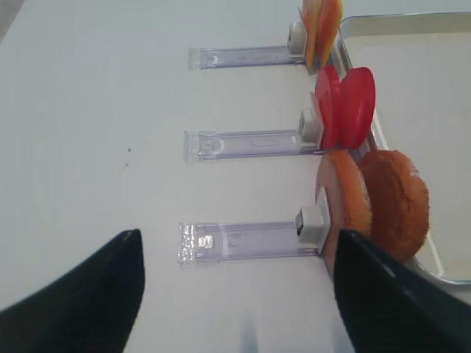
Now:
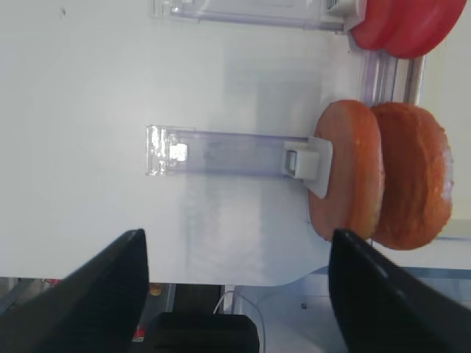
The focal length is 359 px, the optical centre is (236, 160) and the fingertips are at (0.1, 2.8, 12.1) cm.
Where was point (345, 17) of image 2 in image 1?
[316, 141]
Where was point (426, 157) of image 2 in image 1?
[398, 173]
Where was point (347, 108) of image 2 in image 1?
[330, 158]
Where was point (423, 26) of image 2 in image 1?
[357, 121]
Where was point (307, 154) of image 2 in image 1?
[310, 209]
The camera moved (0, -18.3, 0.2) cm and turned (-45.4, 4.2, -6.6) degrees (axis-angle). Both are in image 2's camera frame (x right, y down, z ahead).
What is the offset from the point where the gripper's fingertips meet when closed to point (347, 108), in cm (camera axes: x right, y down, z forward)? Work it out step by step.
In image 1: (330, 158)
Lens distortion: small
Without the rotation = (330, 158) rotated by (45.4, -4.2, 6.6) degrees = (354, -186)
Parallax in y = -186 - 108 = -294 px
Pixels from centre = -186 - 160 = -346 px
Depth = (focal length * move down - pixels from centre * move ahead) / parallax = (359 * (-18.3) - (-346) * 0.2) / (-294) = (-6569.7 - (-69.2)) / (-294) = -6500.5 / (-294) = 22.1 cm
Right of the camera = (x - centre x) * depth / focal length = (347 - 236) * 22.1 / 359 = 6.8 cm
Down from the camera = (y - centre y) * depth / focal length = (108 - 160) * 22.1 / 359 = -3.2 cm
Offset = (right, down, depth) - fingertips = (6.8, -3.2, 22.1) - (0.1, 2.8, 12.1) = (6.7, -6.0, 10.0) cm
Between the fingers? no
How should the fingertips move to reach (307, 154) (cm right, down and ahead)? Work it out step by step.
In image 1: (310, 209)
Lens distortion: small
Without the rotation = (310, 209) rotated by (45.4, -4.2, 6.6) degrees = (308, -104)
Parallax in y = -104 - 154 = -258 px
Pixels from centre = -104 - 160 = -264 px
Depth = (focal length * move down - pixels from centre * move ahead) / parallax = (359 * (-18.3) - (-264) * 0.2) / (-258) = (-6569.7 - (-52.8)) / (-258) = -6516.9 / (-258) = 25.3 cm
Right of the camera = (x - centre x) * depth / focal length = (307 - 236) * 25.3 / 359 = 5.0 cm
Down from the camera = (y - centre y) * depth / focal length = (154 - 160) * 25.3 / 359 = -0.4 cm
Offset = (right, down, depth) - fingertips = (5.0, -0.4, 25.3) - (0.1, 2.8, 12.1) = (4.9, -3.2, 13.2) cm
Between the fingers? no
